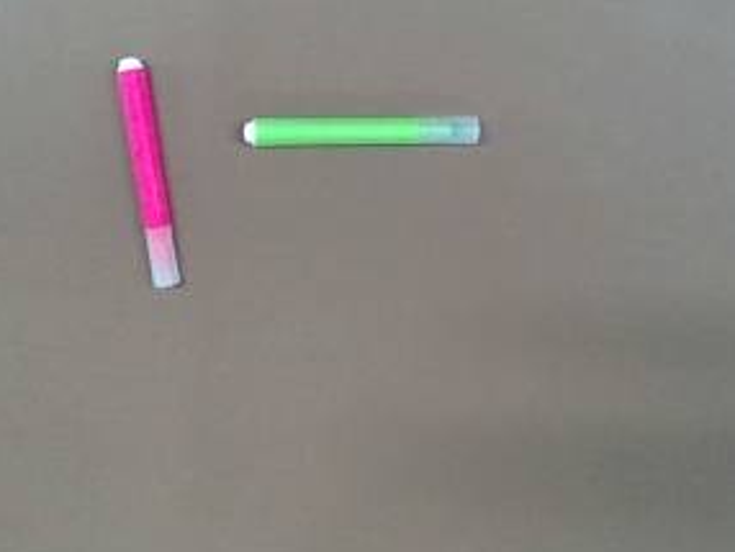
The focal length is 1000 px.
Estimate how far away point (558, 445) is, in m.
0.60
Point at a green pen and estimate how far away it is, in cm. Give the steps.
Pixel: (443, 129)
Edge pixels: (242, 133), (479, 129)
Size in the image = √((479 − 242)² + (133 − 129)²) = 237 px
Actual size ≈ 13.5 cm
Distance = focal length × actual size ÷ size in the image = 1000 × 13.5 ÷ 237 = 57.0 cm
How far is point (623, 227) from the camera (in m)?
0.58
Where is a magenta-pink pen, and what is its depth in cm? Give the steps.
Pixel: (129, 73)
Edge pixels: (130, 57), (167, 285)
Size in the image = √((167 − 130)² + (285 − 57)²) = 231 px
Actual size ≈ 13.3 cm
Distance = focal length × actual size ÷ size in the image = 1000 × 13.3 ÷ 231 = 57.6 cm
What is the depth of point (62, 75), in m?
0.57
